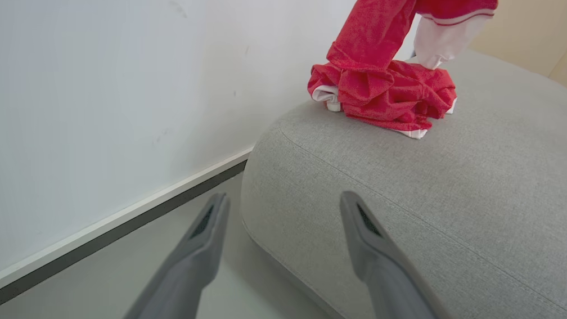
How far from the camera would you say the white wall located at (58, 77) is in centimetres? Number only. 37.2
Please report the distance between the lens and the large light grey fabric sofa located at (453, 189). Measure in centimetres. Number only. 34.2
Does the spot at (403, 133) fall at a range of less than 90 centimetres from the camera? True or false? true
At what distance from the camera does the spot at (319, 236) appear in centimetres? Number only. 39.5
i need the depth for the spot at (199, 126)
Measure in centimetres. Number only. 62.4
